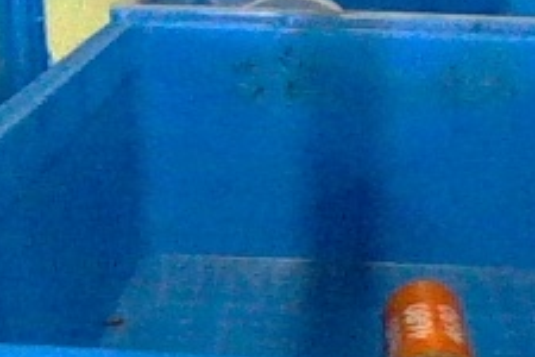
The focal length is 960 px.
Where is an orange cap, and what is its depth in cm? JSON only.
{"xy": [422, 317], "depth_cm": 42.3}
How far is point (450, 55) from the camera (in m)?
0.586
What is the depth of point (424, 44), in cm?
58.5
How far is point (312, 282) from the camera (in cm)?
60.1
